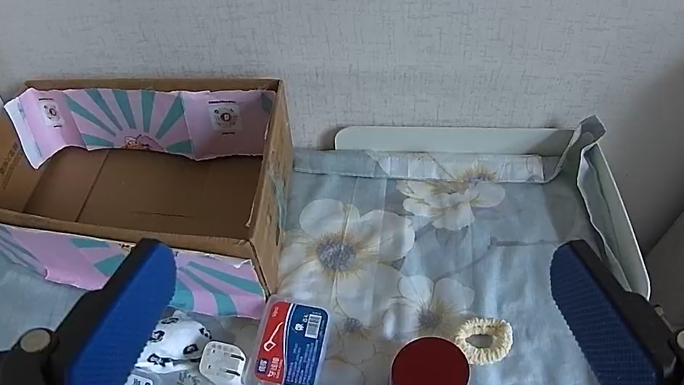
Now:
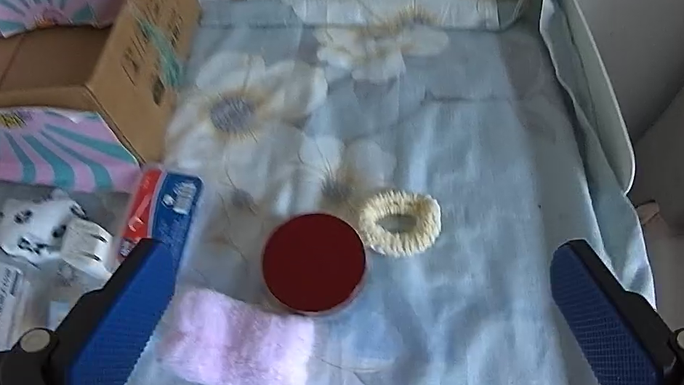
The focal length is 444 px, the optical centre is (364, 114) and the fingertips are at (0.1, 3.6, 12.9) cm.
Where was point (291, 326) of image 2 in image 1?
out of view
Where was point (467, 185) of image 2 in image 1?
[526, 311]
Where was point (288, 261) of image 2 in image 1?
[415, 374]
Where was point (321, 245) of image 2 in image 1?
[436, 360]
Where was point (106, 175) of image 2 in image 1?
[230, 303]
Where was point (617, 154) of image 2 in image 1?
[636, 281]
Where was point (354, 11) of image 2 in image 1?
[430, 168]
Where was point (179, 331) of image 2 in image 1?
out of view
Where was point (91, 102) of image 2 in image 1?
[248, 253]
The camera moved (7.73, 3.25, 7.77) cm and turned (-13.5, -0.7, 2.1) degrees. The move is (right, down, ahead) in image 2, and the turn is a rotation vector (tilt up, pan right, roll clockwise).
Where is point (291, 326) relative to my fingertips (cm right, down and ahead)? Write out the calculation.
Match in image 1: out of view, so can't triangulate
Depth by eye ~ 19.3 cm
Right of the camera ~ -3.5 cm
Down from the camera ~ 10.1 cm
From the fingertips = (right, down, depth) - fingertips = (-3.5, 10.1, 19.3) - (0.1, 3.6, 12.9) = (-3.6, 6.5, 6.4) cm
Would the fingertips close on that exact spot? no
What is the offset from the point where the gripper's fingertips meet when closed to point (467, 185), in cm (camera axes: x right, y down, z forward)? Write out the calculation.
Match in image 1: (526, 311)
Lens distortion: too large to triangulate
Depth by eye ~ 27.2 cm
Right of the camera ~ 6.5 cm
Down from the camera ~ 4.5 cm
From the fingertips = (right, down, depth) - fingertips = (6.5, 4.5, 27.2) - (0.1, 3.6, 12.9) = (6.4, 0.9, 14.3) cm
Would the fingertips close on that exact spot? no
